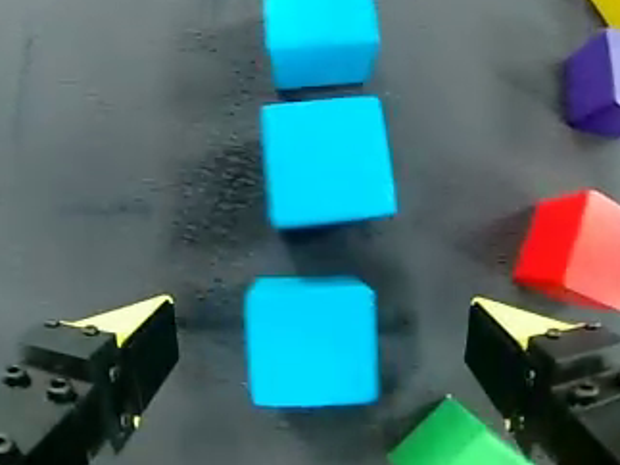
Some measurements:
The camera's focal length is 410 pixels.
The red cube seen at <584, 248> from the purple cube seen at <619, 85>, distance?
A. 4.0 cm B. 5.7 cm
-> B
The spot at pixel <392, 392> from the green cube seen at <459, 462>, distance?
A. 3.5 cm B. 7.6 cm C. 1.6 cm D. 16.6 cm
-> A
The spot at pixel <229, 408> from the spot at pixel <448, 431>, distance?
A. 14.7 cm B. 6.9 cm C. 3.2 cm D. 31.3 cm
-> B
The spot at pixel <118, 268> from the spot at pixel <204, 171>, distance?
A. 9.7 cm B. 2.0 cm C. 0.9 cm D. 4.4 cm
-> D
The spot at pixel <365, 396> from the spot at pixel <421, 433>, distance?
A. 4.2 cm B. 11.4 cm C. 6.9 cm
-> A
